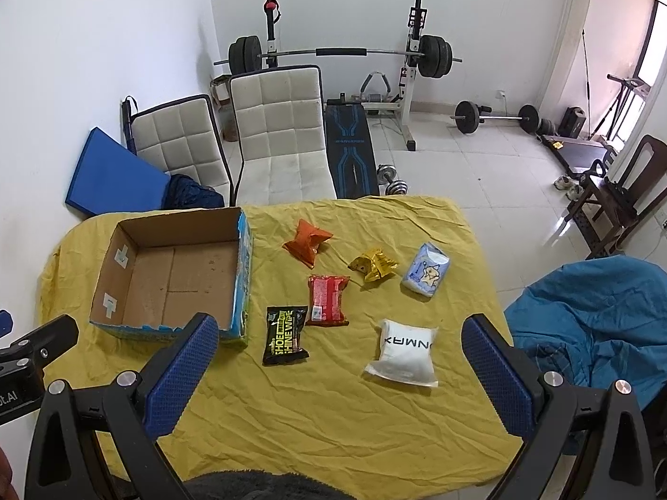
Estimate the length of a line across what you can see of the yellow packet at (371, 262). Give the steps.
True size ≈ 6.4 cm
Edges: (362, 254), (386, 277)
Apparent size = √((386 − 362)² + (277 − 254)²) = 33 px
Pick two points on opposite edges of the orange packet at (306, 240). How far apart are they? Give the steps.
True size ≈ 7.6 cm
Edges: (296, 258), (316, 227)
Apparent size = √((316 − 296)² + (258 − 227)²) = 37 px
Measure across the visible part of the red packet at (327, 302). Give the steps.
True size ≈ 9.6 cm
Edges: (327, 275), (327, 327)
Apparent size = 327 − 275 = 52 px
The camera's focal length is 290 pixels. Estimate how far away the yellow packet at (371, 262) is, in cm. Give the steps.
Distance = focal length × true size / apparent size = 290 × 6.4 / 33 = 56.2 cm
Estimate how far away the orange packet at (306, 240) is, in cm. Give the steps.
Distance = focal length × true size / apparent size = 290 × 7.6 / 37 = 59.6 cm
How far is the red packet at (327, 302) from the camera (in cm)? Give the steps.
Distance = focal length × true size / apparent size = 290 × 9.6 / 52 = 53.5 cm
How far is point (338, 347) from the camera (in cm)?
48.5
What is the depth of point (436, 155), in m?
1.957
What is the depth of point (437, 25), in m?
1.675
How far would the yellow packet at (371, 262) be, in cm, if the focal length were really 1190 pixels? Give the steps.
Distance = focal length × true size / apparent size = 1190 × 6.4 / 33 = 230.8 cm
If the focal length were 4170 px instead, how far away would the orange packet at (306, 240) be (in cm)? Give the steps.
Distance = focal length × true size / apparent size = 4170 × 7.6 / 37 = 856.5 cm
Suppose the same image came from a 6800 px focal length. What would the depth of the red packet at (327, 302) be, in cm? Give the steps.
Distance = focal length × true size / apparent size = 6800 × 9.6 / 52 = 1255.4 cm
